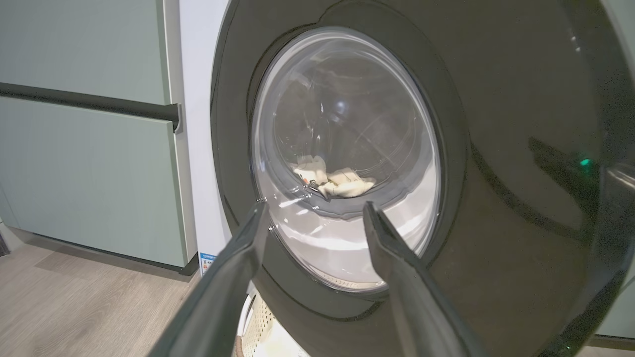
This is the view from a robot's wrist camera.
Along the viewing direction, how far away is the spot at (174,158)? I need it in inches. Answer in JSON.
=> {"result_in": 18.3}
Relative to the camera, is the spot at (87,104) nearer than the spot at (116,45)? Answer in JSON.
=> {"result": false}
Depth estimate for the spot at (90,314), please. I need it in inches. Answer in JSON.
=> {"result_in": 22.0}
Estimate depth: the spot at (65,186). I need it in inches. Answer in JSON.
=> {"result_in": 20.5}
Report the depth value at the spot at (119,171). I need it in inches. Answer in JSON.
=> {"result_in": 19.2}
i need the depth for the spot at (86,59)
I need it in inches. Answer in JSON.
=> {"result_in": 15.5}
